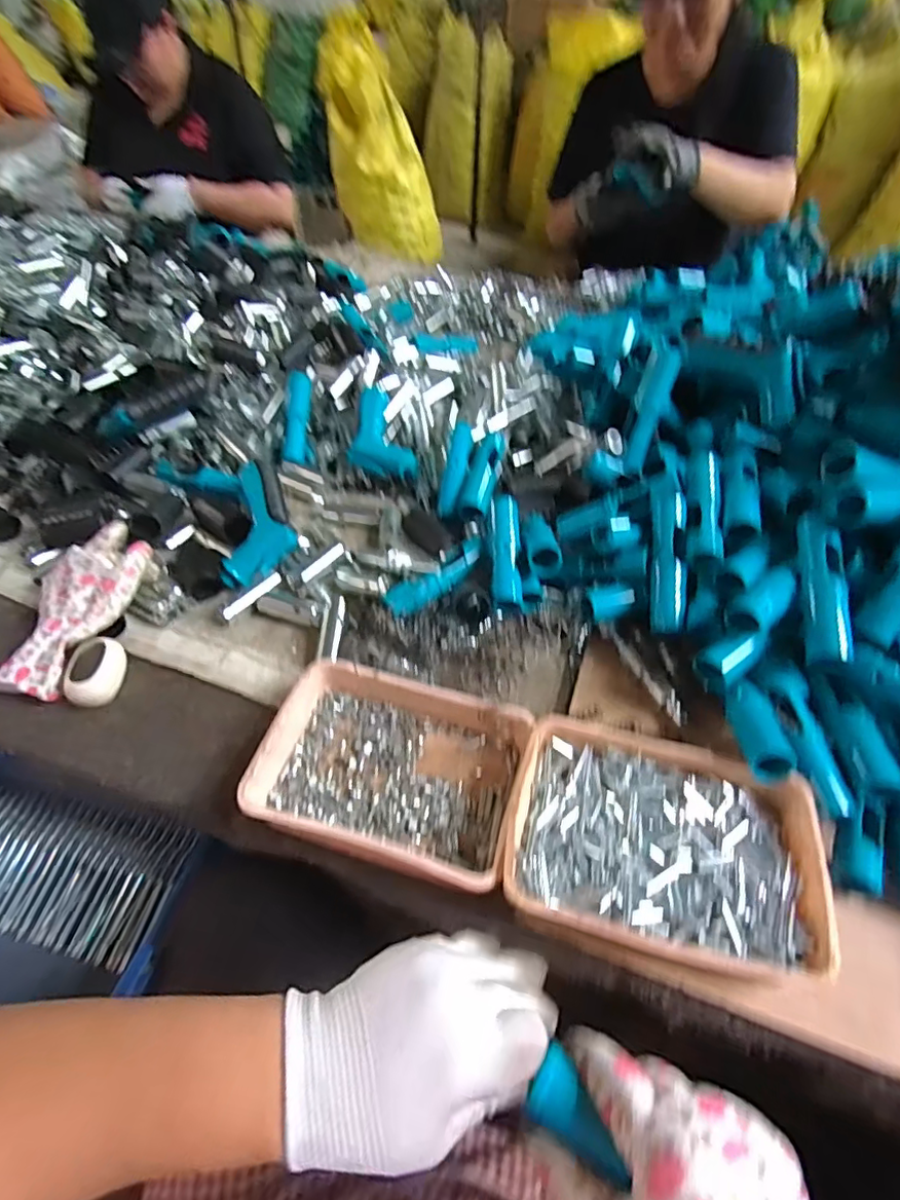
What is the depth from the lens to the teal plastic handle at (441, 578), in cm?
56.2
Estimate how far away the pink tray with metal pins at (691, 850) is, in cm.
40.8
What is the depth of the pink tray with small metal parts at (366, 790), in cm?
45.2
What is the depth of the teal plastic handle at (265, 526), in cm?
61.5
